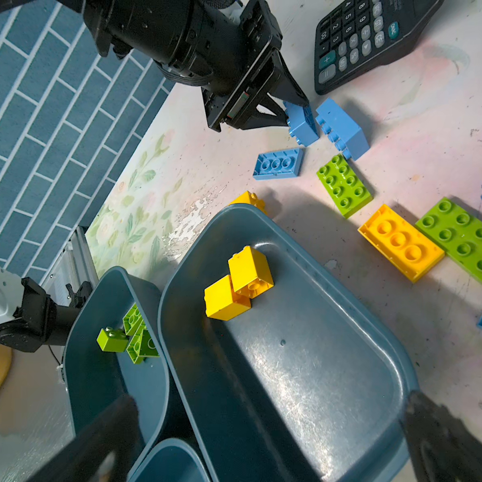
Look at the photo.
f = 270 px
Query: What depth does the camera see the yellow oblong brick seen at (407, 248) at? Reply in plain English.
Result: The camera sees the yellow oblong brick seen at (407, 248) at a depth of 22.5 cm.
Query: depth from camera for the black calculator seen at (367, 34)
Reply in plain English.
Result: The estimated depth of the black calculator seen at (367, 34) from the camera is 30.1 cm.
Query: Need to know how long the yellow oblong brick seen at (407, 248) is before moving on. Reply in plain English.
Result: From one end to the other, the yellow oblong brick seen at (407, 248) is roughly 6.5 cm.
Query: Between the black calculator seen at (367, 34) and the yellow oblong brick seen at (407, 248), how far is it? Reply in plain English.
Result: Taking depth into account, the yellow oblong brick seen at (407, 248) and the black calculator seen at (367, 34) are 23.6 cm apart.
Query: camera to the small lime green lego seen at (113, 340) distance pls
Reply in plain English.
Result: The small lime green lego seen at (113, 340) lies at roughly 40.0 cm from the camera.
